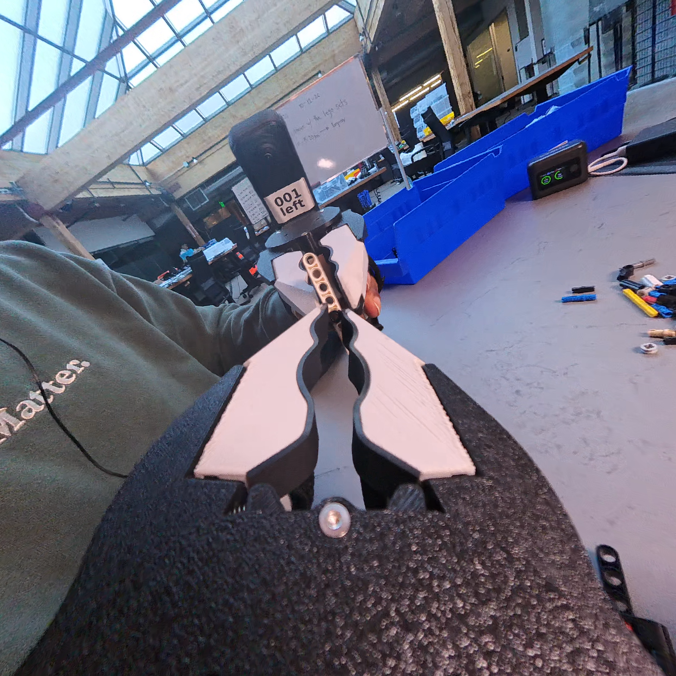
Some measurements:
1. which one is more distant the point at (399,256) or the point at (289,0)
The point at (289,0), it's more distant.
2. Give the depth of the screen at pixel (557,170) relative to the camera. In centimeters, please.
Roughly 45.4 centimeters from the viewpoint.
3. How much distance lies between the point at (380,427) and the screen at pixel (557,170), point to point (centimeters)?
About 58.8 centimeters.
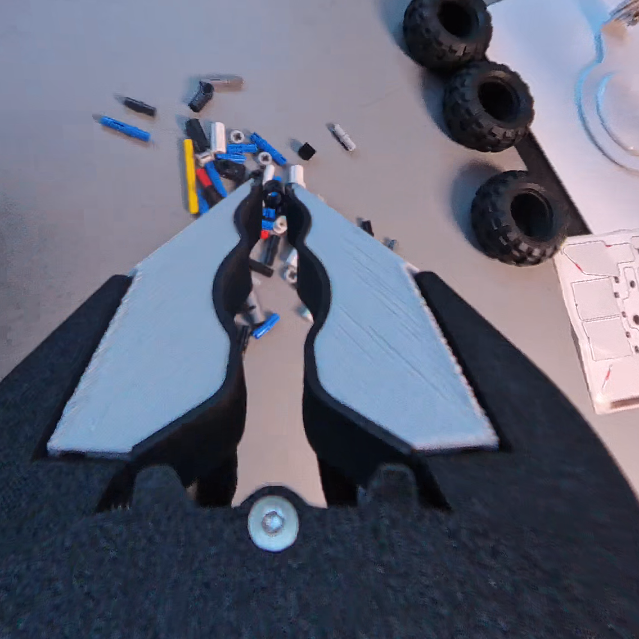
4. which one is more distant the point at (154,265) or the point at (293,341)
The point at (293,341), it's more distant.
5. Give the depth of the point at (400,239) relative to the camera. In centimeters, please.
Roughly 26.0 centimeters from the viewpoint.
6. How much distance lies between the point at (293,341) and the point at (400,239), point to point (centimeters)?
About 8.6 centimeters.
